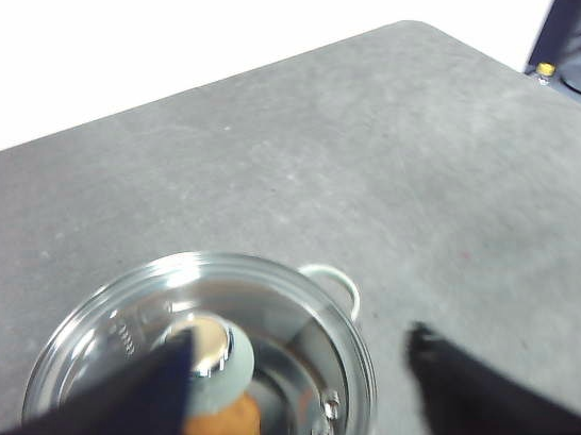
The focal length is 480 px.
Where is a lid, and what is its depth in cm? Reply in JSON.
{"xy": [275, 341], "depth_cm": 42.5}
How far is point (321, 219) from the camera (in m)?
0.652
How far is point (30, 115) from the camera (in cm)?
68.4
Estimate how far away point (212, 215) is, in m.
0.642
